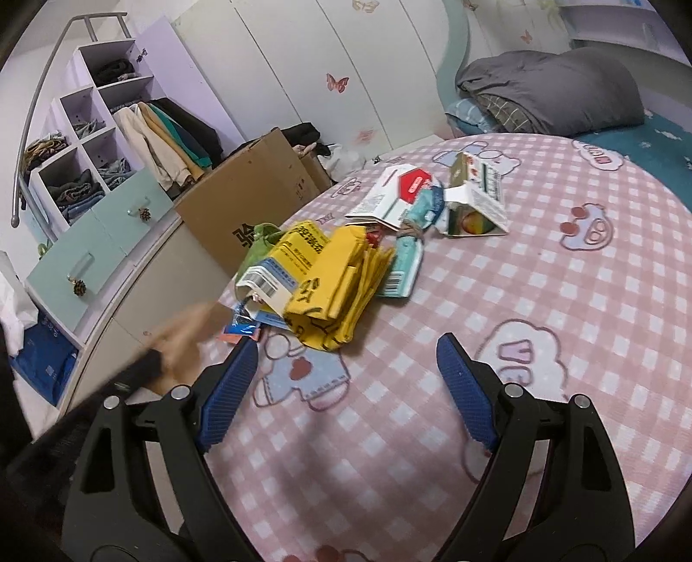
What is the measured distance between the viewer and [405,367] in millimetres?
154

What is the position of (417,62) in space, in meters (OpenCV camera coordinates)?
(0.374, -1.095, 1.093)

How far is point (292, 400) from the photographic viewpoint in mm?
172

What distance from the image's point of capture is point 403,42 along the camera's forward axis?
1.02 m

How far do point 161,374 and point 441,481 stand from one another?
17.2 centimetres

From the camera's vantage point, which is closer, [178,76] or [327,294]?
[327,294]

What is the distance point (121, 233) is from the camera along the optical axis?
0.72 meters

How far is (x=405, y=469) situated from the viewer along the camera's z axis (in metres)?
0.11

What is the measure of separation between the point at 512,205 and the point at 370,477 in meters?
0.24

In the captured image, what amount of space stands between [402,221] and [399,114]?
4.447 feet

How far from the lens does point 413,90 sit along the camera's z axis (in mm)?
1201

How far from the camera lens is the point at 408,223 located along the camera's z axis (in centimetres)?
22.9

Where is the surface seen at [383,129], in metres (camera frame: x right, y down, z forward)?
(0.205, -0.771, 1.363)

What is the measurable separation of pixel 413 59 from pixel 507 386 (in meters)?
1.56

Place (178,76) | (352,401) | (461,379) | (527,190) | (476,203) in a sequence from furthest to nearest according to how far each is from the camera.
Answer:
(178,76) > (527,190) > (476,203) > (352,401) > (461,379)

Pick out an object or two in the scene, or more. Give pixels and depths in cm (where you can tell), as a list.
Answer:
- small juice carton (475,203): 18.3 cm
- red-white box (398,194): 27.3 cm
- yellow-white carton (281,268): 21.2 cm
- grey quilt (549,90)
- yellow bag (341,280): 17.6 cm

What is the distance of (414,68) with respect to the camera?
1117 millimetres

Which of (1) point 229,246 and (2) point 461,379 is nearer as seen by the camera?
(2) point 461,379
